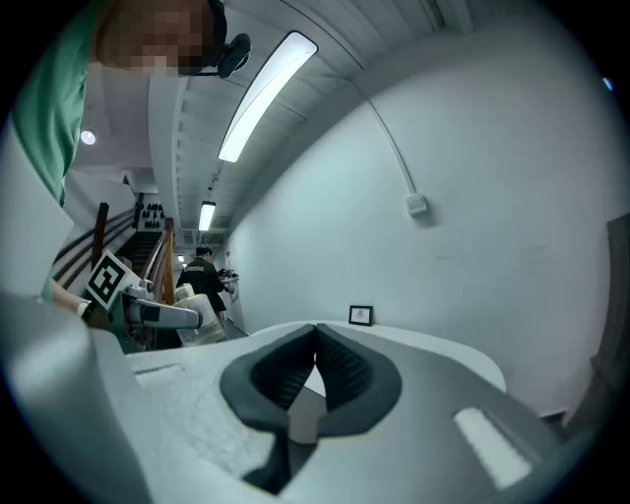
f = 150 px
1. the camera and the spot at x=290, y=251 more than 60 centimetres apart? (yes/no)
Yes
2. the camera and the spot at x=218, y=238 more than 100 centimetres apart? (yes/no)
Yes
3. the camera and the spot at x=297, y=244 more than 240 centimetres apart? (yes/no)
No
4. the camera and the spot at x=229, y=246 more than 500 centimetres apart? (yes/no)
No
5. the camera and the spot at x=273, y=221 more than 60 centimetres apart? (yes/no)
Yes
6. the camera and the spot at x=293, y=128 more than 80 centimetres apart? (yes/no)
Yes
